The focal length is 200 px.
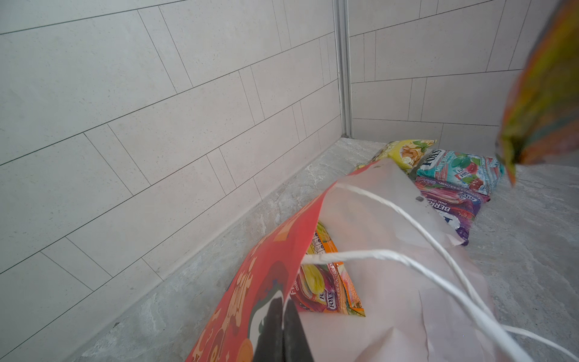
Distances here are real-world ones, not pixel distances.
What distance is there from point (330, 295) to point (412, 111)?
66.0 cm

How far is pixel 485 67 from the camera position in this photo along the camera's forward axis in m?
0.51

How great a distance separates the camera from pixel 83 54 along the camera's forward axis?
0.32 metres

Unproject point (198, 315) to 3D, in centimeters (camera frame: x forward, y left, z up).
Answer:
(39.0, 15.9, -22.3)

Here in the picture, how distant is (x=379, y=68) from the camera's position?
2.216 ft

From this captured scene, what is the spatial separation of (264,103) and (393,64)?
1.441 ft

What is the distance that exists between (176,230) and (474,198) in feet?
2.18

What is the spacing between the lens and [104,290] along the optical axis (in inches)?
16.99

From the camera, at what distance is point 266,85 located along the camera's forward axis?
554 mm

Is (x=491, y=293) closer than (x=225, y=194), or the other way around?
(x=491, y=293)

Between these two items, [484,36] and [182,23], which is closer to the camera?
[182,23]

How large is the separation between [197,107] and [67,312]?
0.47 meters

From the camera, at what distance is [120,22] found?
340 mm

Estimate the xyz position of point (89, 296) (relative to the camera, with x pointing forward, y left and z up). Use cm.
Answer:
(41.6, 39.6, -20.2)

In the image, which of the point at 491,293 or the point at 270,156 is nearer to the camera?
the point at 491,293

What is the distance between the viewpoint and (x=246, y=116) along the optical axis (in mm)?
542

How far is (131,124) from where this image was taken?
38.6cm
